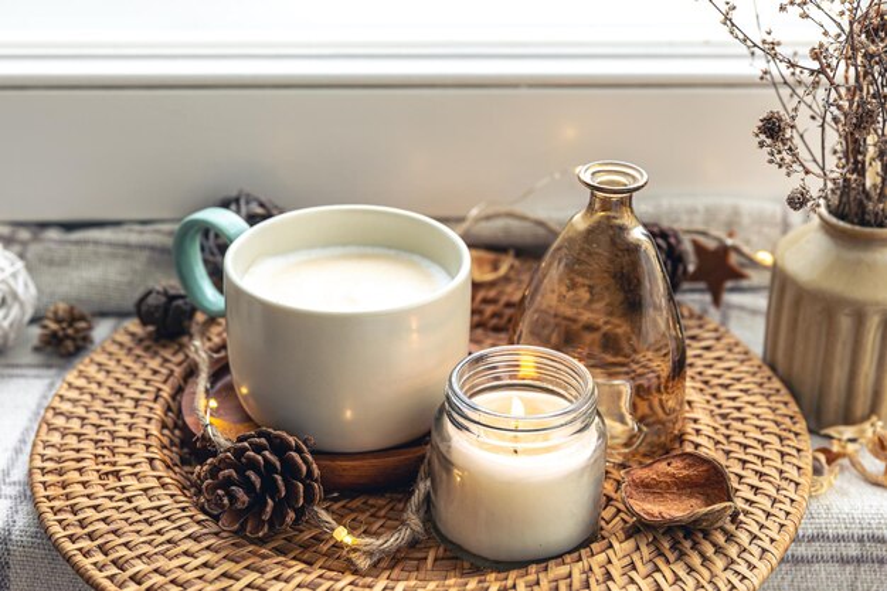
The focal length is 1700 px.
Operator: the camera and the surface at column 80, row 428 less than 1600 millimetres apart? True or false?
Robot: true
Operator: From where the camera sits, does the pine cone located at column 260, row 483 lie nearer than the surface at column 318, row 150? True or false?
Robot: true
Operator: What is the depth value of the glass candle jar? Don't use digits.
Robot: six hundred eighty-nine millimetres
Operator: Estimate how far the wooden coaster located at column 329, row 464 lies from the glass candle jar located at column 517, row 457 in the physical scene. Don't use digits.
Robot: ninety-two millimetres
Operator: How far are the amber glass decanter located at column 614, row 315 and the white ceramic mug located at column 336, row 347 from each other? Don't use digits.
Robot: one hundred thirty-five millimetres
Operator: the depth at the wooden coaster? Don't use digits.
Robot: seven hundred thirty-six millimetres
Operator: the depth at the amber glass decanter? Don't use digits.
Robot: seven hundred sixty-five millimetres
